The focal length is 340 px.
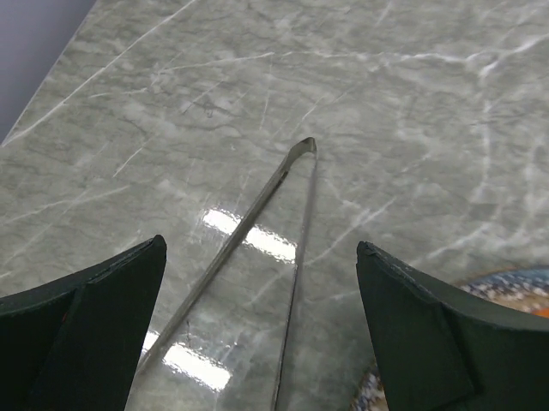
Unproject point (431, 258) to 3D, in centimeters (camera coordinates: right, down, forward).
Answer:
(11.2, 3.6, 23.7)

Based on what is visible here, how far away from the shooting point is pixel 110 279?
3.94 inches

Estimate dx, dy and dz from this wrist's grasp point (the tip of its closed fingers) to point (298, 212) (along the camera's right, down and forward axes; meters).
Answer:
(0.024, -0.014, 0.096)

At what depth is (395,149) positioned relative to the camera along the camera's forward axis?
254 mm

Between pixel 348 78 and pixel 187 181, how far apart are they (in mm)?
150

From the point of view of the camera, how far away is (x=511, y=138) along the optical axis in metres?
0.255

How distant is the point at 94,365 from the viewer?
92 mm

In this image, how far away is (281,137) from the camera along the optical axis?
0.844ft

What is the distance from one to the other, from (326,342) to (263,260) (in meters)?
0.070

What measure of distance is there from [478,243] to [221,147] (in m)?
0.200

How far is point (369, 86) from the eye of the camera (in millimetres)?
265

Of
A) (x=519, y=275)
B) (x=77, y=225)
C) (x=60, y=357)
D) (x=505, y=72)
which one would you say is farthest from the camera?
(x=505, y=72)

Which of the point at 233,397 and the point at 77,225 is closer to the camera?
the point at 233,397

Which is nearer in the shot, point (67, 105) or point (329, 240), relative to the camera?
point (329, 240)

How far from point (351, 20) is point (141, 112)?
0.616ft

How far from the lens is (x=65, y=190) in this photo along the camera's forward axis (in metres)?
0.251

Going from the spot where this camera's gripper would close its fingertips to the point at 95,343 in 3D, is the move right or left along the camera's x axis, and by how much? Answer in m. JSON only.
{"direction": "left", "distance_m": 0.044}

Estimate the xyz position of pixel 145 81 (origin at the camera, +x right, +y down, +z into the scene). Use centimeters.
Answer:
(-10.3, -10.1, 26.8)

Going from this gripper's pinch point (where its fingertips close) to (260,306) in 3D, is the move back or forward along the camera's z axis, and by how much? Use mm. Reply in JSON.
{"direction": "forward", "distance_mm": 83}

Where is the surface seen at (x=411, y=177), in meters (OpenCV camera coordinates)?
(0.103, -0.022, 0.250)

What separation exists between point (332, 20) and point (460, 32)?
0.106 metres

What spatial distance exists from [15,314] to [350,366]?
0.678 ft

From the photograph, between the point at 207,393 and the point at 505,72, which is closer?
the point at 207,393

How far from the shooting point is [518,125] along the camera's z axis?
0.257m

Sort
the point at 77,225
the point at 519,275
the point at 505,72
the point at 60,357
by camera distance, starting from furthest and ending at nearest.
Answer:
the point at 505,72 → the point at 77,225 → the point at 519,275 → the point at 60,357

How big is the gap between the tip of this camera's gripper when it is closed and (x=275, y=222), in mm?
95

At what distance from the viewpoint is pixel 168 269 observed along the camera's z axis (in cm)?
23.8
